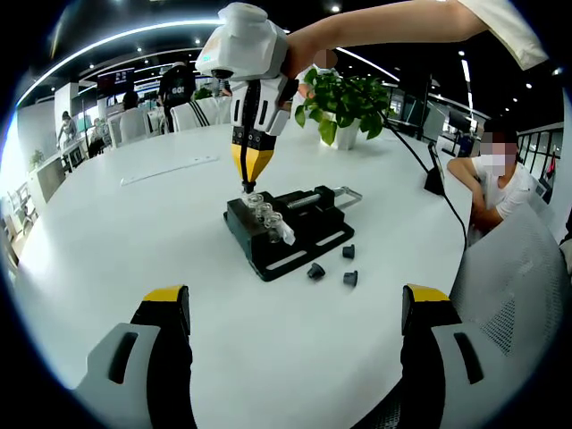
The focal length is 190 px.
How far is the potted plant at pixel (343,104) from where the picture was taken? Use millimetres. 541 mm
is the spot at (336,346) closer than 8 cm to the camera no
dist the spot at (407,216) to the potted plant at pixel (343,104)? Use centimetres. 42.0 cm
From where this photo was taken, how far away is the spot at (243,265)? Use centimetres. 21.2 cm
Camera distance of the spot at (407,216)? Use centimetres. 32.8 cm
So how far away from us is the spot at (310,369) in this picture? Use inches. 4.6 in
